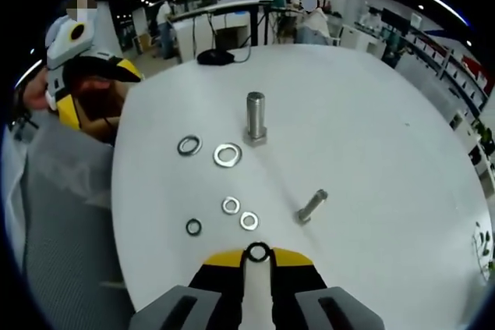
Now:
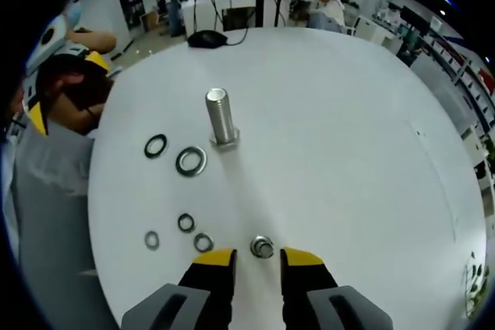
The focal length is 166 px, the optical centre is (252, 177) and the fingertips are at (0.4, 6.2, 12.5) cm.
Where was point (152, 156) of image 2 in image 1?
[185, 154]
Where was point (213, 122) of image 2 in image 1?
[251, 119]
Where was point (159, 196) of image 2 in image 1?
[198, 187]
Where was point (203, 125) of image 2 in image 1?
[232, 125]
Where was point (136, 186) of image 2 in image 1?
[172, 180]
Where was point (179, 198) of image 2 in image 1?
[220, 186]
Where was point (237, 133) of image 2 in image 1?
[265, 130]
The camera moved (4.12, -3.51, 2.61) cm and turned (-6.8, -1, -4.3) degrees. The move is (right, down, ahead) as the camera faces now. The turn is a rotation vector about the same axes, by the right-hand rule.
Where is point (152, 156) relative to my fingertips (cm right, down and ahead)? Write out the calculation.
Match in image 1: (185, 154)
Lens distortion: too large to triangulate
Estimated depth ~ 17.4 cm
Right of the camera ~ -12.1 cm
Down from the camera ~ -2.5 cm
Offset = (right, down, depth) - fingertips = (-12.1, -2.5, 17.4) - (0.4, 6.2, 12.5) = (-12.5, -8.7, 4.9) cm
If I closed now, would that point be between the fingertips? no
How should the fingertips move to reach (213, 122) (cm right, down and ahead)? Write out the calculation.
Match in image 1: (251, 119)
Lens distortion: small
Without the rotation = (251, 119) rotated by (6.8, 1, 4.3) degrees = (259, 96)
Parallax in x = 259 - 213 = 46 px
Pixels from centre = 259 - 252 = 7 px
Depth = (focal length * move right - pixels from centre * move ahead) / parallax = (166 * 4.12 - 7 * 2.61) / 46 = (683.92 - 18.27) / 46 = 665.65 / 46 = 14.5 cm
Right of the camera ~ -3.5 cm
Down from the camera ~ -5.0 cm
Offset = (right, down, depth) - fingertips = (-3.5, -5.0, 14.5) - (0.4, 6.2, 12.5) = (-3.9, -11.2, 2.0) cm
If I closed now, would that point be between the fingertips? no
